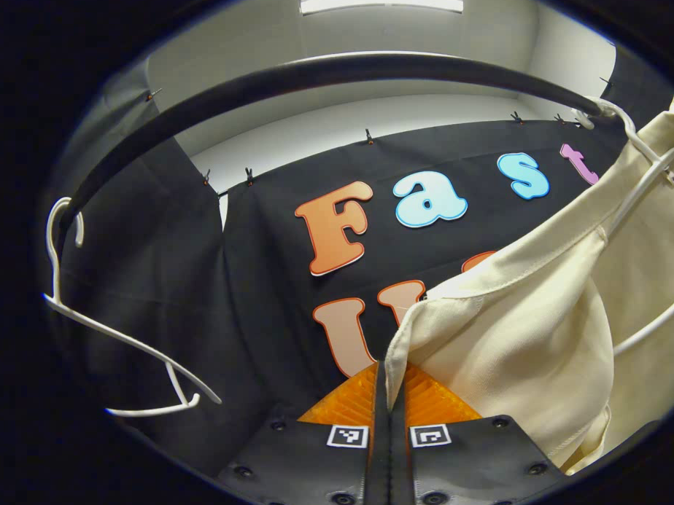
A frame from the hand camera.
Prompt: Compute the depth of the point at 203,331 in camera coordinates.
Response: 0.593 meters or so.

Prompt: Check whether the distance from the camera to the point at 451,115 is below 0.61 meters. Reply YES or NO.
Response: NO

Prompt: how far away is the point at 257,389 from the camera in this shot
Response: It's 0.585 meters away.

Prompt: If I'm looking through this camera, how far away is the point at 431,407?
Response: The point at 431,407 sits about 0.078 meters away.

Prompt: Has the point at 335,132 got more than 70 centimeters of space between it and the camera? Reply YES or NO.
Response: YES

